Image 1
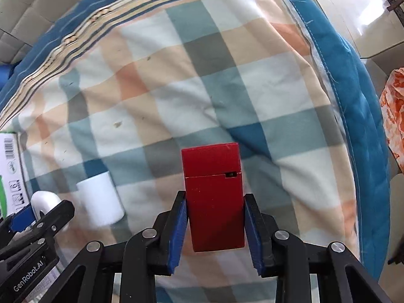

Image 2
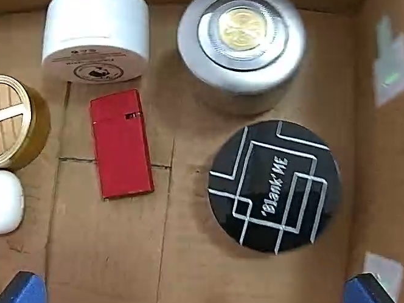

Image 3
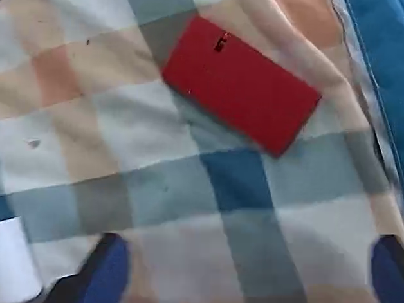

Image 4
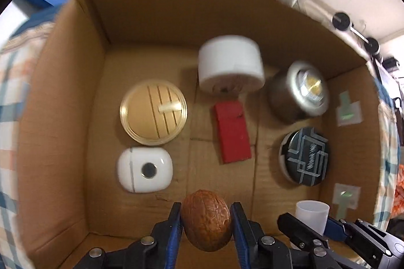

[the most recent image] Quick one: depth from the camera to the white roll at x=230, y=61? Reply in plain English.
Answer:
Roughly 13 centimetres from the viewpoint.
